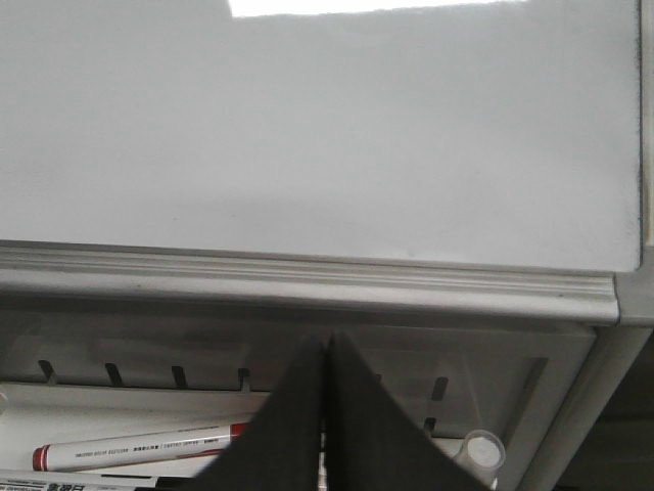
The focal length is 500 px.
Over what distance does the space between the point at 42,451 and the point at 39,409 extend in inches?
1.62

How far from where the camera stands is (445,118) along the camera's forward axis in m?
0.199

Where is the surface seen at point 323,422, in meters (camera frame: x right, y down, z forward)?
(-0.001, 0.035, 0.093)

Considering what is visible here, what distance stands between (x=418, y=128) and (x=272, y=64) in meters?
0.064

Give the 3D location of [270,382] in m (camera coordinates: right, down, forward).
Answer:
(-0.036, 0.086, 0.294)

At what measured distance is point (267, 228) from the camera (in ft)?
0.645

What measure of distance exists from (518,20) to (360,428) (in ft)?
0.606

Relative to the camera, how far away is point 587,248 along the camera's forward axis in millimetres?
193

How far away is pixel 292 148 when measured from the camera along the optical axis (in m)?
0.199

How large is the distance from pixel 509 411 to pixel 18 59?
0.931 ft

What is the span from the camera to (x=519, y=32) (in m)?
0.202

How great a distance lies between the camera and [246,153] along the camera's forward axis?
0.653ft

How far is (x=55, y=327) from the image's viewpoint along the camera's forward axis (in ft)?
0.866

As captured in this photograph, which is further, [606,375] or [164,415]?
[164,415]

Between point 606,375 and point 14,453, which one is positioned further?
point 14,453

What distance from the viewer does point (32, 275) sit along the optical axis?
0.194 m

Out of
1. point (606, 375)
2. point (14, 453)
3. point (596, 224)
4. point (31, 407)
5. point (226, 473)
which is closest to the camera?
point (226, 473)
